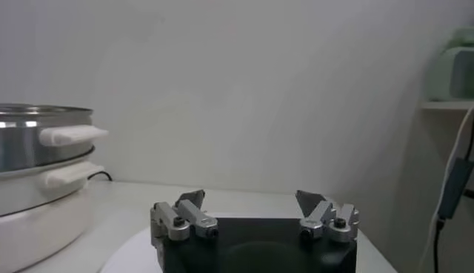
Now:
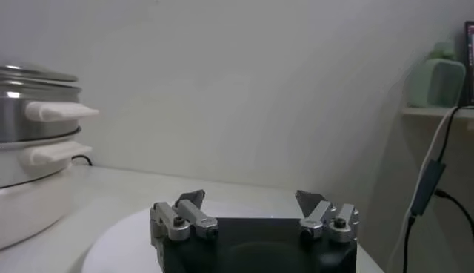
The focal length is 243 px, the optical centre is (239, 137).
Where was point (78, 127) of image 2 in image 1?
[92, 147]
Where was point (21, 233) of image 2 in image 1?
[42, 252]
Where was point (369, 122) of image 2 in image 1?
[387, 121]
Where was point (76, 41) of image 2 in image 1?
[91, 63]
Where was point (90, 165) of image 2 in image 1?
[110, 180]
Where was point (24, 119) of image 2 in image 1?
[39, 146]
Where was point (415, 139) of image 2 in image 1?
[439, 135]
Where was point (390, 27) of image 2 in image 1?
[402, 20]
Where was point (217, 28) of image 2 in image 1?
[221, 38]
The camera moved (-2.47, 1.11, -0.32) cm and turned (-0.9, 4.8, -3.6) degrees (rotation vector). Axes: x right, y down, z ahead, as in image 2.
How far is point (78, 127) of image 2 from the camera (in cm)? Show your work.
Match in image 1: (92, 147)
Lens distortion: small
With the camera's turn undone = (92, 147) rotated by (0.9, -4.8, 3.6) degrees = (62, 133)
Parallax in x = 62 - 78 = -16 px
Pixels from centre = 62 - 239 = -177 px
Depth = (focal length * move right - pixels from centre * move ahead) / parallax = (243 * (-2.47) - (-177) * (-0.32)) / (-16) = (-600.21 - 56.64) / (-16) = -656.85 / (-16) = 41.1 cm
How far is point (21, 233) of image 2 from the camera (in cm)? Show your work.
Match in image 1: (42, 252)
Lens distortion: small
With the camera's turn undone = (42, 252) rotated by (0.9, -4.8, 3.6) degrees = (0, 242)
Parallax in x = 0 - 21 = -21 px
Pixels from centre = 0 - 239 = -239 px
Depth = (focal length * move right - pixels from centre * move ahead) / parallax = (243 * (-2.47) - (-239) * (-0.32)) / (-21) = (-600.21 - 76.48) / (-21) = -676.69 / (-21) = 32.2 cm
